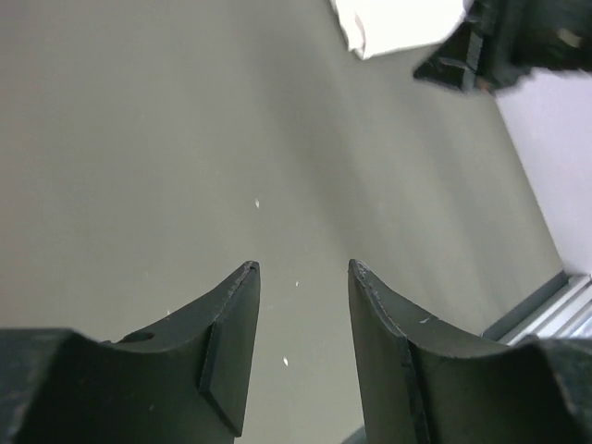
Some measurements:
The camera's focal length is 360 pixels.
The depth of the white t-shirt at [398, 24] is 574mm.
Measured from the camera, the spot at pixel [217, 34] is 454mm away.
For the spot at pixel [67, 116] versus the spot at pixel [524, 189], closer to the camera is the spot at pixel [67, 116].
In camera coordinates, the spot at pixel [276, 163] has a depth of 457mm.
